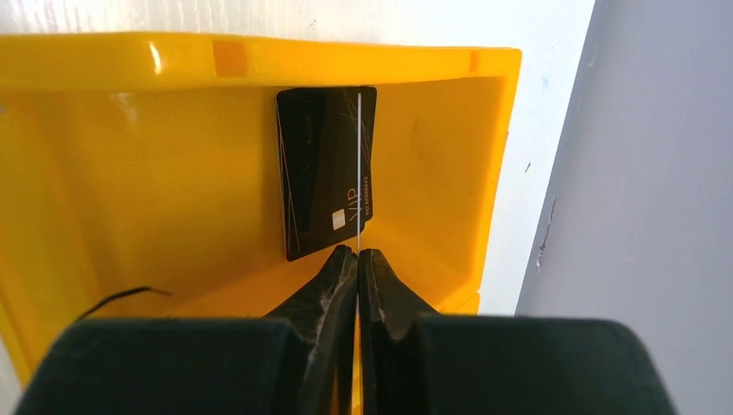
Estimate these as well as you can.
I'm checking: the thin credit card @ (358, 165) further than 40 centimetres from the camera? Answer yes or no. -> No.
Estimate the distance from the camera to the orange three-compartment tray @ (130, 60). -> 6.7 centimetres.
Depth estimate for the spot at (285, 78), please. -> 8.3 centimetres.
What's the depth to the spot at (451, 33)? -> 23.6 centimetres.
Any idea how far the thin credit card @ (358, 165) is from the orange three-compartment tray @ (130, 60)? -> 14.0 centimetres.
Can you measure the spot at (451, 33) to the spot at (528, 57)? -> 11.3 centimetres.
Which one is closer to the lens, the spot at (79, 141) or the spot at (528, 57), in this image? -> The spot at (79, 141).
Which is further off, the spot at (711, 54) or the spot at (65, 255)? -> The spot at (711, 54).
